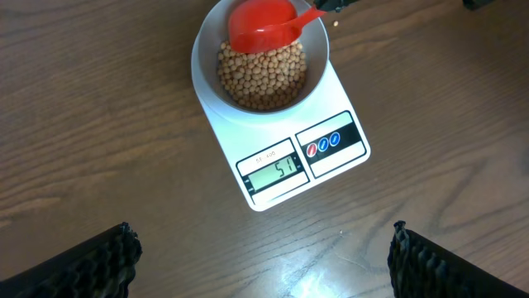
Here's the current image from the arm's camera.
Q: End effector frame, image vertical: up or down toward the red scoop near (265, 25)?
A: Up from the camera's view.
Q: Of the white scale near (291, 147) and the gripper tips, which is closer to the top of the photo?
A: The white scale near (291, 147) is closer to the top edge than the gripper tips.
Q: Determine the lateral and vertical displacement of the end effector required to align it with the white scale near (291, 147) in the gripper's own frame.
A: You'd move 2.7 cm right and 5.7 cm down.
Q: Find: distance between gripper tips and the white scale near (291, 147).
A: Approximately 20.7 cm.
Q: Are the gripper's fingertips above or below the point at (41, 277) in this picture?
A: In the picture, the gripper's fingertips are above the point at (41, 277).
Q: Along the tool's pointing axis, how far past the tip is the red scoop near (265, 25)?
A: Estimated 16.2 cm.
